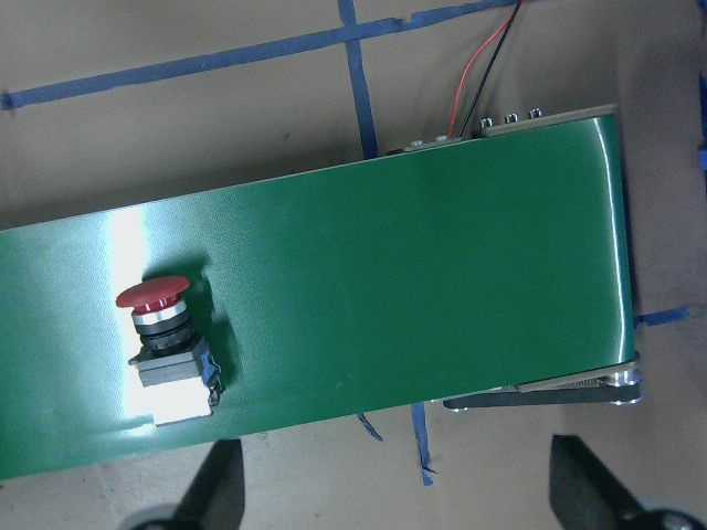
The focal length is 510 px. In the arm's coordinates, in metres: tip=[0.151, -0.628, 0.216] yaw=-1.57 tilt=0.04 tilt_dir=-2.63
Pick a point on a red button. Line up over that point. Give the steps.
Red button: at (152, 295)
Going straight down, the gripper lands at: (371, 331)
Offset right in the picture ≈ -0.118 m
Offset up in the picture ≈ 0.029 m
Picture right, in the arm's axes = (cos(yaw), sin(yaw)) = (cos(-1.57), sin(-1.57)) = (0.001, -1.000)
Picture up, in the arm's axes = (-sin(yaw), cos(yaw)) = (1.000, 0.001)
Move = offset right · picture right + offset up · picture up = -0.118 · (0.001, -1.000) + 0.029 · (1.000, 0.001) = (0.029, 0.118) m
Target = tip + move = (0.151, -0.628) + (0.029, 0.118) = (0.180, -0.510) m
Length of the move = √(0.029² + 0.118²) = 0.122 m
Lined up before moving (within 0.02 m)? 0.122 ≥ 0.02, so no
